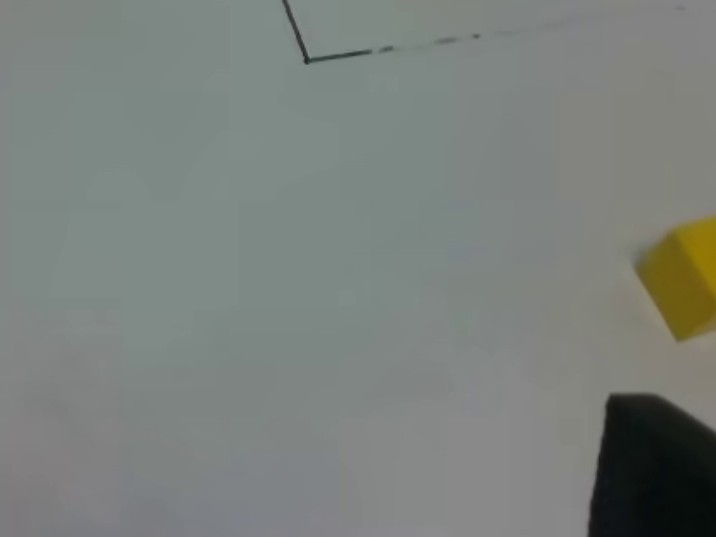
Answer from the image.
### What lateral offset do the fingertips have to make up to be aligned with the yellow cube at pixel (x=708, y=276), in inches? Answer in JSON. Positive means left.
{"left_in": -7.4}

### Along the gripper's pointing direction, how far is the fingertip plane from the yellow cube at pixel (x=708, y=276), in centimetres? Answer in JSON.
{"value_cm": 26.9}

